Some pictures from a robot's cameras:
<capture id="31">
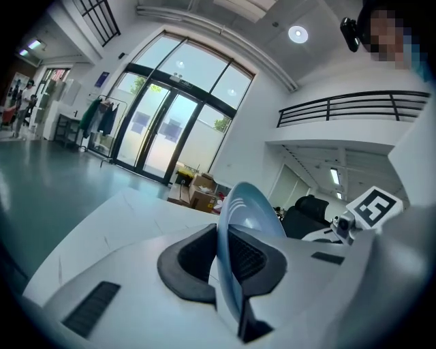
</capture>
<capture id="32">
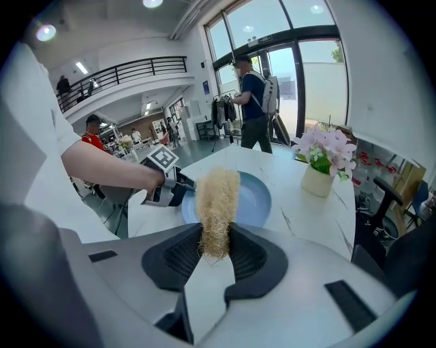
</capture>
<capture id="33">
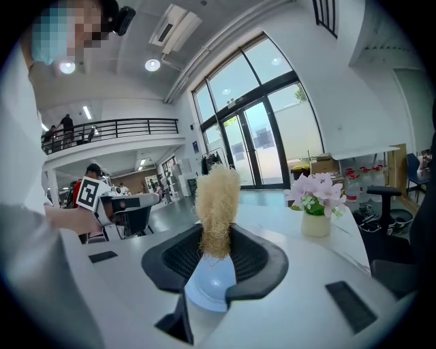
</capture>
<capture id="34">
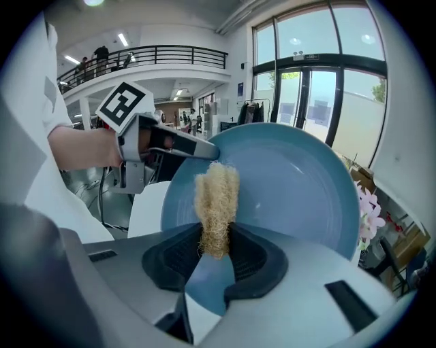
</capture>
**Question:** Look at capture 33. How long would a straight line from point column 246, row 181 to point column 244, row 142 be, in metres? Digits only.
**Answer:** 1.18

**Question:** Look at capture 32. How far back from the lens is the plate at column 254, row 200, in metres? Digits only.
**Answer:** 0.30

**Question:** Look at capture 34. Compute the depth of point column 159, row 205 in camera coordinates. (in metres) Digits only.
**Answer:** 0.34

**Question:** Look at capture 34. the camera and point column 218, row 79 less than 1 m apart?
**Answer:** No.

